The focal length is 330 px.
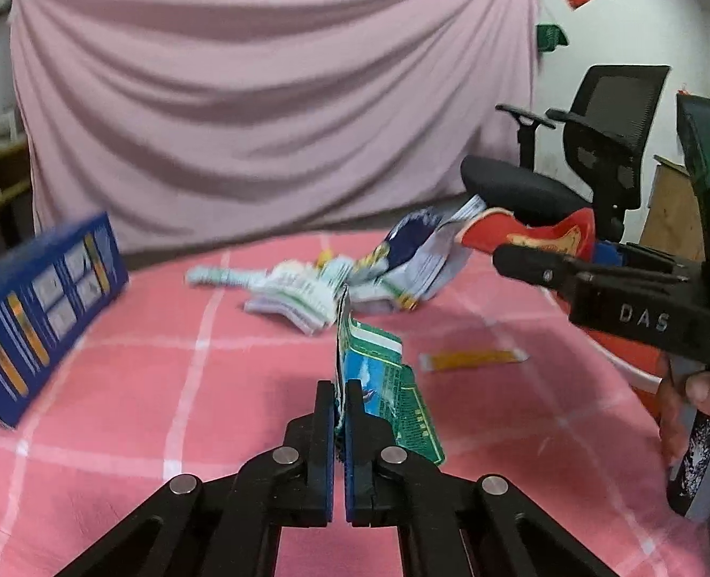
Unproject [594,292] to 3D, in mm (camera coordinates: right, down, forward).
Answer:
(87, 0, 96)

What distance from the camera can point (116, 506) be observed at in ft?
0.308

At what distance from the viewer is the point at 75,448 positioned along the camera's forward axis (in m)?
0.111

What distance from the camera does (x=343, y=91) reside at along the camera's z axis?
2.910ft

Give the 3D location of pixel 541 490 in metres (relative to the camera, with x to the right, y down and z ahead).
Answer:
(0.091, 0.093, 0.115)

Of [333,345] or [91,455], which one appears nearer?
[91,455]

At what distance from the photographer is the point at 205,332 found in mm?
212

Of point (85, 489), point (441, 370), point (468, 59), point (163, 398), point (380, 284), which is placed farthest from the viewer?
point (468, 59)

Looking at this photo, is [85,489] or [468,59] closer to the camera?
[85,489]

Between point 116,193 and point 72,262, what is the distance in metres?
0.849

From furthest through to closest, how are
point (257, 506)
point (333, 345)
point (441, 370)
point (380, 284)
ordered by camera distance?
point (380, 284)
point (333, 345)
point (441, 370)
point (257, 506)

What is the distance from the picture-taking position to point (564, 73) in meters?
1.003

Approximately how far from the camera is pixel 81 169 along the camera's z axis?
0.697 m

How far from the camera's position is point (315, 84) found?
2.777 ft

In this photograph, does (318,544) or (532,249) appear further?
(532,249)

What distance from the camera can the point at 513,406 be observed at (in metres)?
0.165

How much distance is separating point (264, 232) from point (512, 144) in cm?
97.3

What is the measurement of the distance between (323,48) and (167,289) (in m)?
0.909

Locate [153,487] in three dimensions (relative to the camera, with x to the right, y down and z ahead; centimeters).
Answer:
(-9.1, 9.0, 10.8)

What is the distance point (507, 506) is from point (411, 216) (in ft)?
0.986

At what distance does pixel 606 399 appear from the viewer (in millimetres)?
166

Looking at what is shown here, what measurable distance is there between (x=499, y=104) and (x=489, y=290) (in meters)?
1.074

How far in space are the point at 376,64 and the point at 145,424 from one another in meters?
1.081
